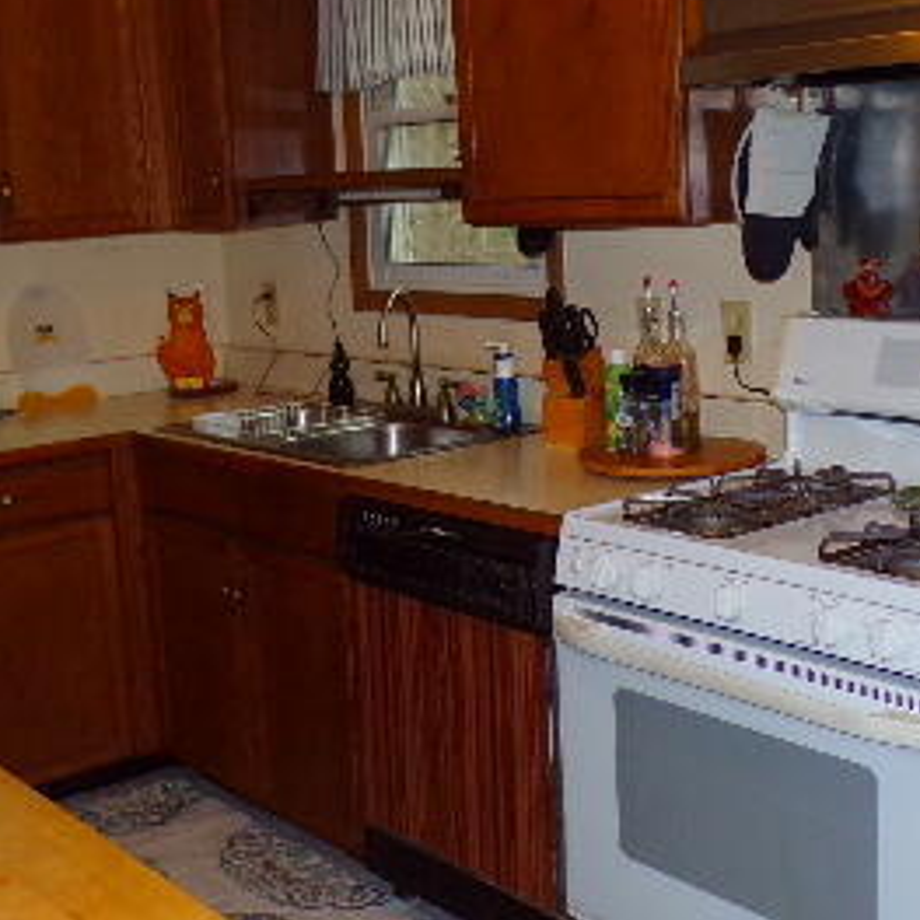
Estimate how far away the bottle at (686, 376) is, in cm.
289.8
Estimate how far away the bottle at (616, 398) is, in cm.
286.0
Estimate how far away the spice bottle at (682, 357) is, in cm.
289.8
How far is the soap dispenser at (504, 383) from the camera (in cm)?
330.0
